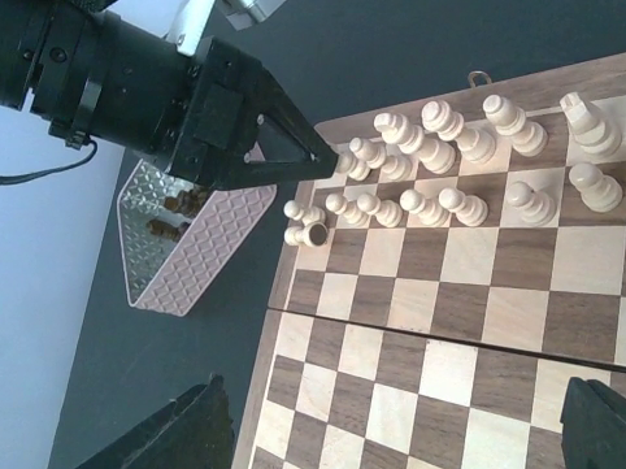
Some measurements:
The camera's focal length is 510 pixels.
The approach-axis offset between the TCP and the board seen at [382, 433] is 121 millimetres.
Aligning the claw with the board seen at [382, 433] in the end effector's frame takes 5 millimetres left and 138 millimetres down.
